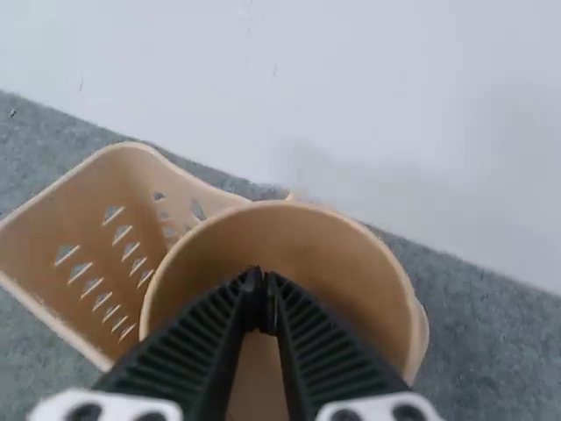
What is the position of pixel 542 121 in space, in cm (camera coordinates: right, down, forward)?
(16.0, -5.2, 24.1)

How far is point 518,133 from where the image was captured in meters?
0.253

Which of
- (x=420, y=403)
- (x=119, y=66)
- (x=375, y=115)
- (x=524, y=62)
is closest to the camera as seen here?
(x=420, y=403)

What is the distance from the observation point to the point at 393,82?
0.263 meters

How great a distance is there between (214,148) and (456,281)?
0.794 ft

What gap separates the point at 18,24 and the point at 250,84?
248mm

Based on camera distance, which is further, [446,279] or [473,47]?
[446,279]

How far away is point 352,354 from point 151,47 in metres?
0.316

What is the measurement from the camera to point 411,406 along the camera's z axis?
0.074m

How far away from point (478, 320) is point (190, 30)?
11.88 inches

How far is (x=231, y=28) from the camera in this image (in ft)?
0.936

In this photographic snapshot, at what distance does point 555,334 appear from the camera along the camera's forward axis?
28.4 centimetres

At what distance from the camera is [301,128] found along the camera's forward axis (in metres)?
0.325

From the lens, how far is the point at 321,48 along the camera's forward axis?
10.52 inches

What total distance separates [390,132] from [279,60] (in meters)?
0.096

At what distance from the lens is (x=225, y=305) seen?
0.109m

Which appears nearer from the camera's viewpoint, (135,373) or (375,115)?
(135,373)

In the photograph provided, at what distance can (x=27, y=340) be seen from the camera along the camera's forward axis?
0.903ft

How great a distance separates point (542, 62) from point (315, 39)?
13.2 centimetres

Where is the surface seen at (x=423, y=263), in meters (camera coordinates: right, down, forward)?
(0.117, 0.045, 0.316)

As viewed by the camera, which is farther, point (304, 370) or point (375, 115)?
point (375, 115)

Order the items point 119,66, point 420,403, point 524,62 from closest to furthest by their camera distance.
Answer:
1. point 420,403
2. point 524,62
3. point 119,66

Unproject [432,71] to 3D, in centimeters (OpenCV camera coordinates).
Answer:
(9.6, -8.4, 24.7)
